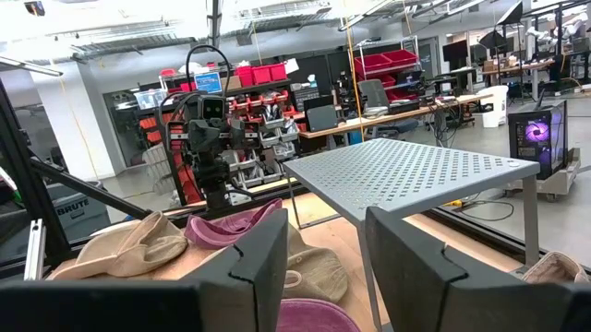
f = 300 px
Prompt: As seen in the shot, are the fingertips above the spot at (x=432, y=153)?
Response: no

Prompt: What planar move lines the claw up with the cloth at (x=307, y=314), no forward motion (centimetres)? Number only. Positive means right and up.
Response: (0.0, -19.1)

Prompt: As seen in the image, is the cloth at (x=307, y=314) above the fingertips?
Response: no

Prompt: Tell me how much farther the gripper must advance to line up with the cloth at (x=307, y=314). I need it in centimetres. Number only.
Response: 13.3

